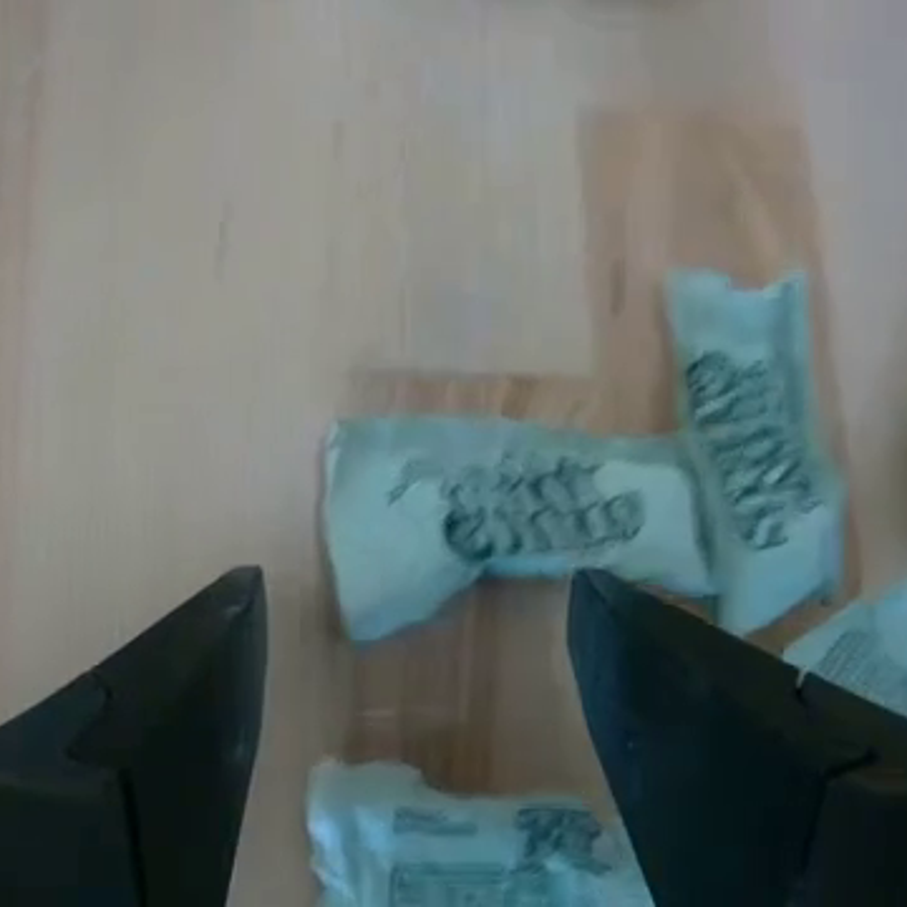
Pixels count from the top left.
- Placing cropped thumbnails of the pale green packet at (467,500) and the green-white packet at (739,328) side by side in their original left-to-right order, which would be at the left end, the pale green packet at (467,500) or the green-white packet at (739,328)?
- The pale green packet.
- Which side of the pale green packet at (467,500), left or right in the camera view, faces away from the green-white packet at (739,328)?
- Left.
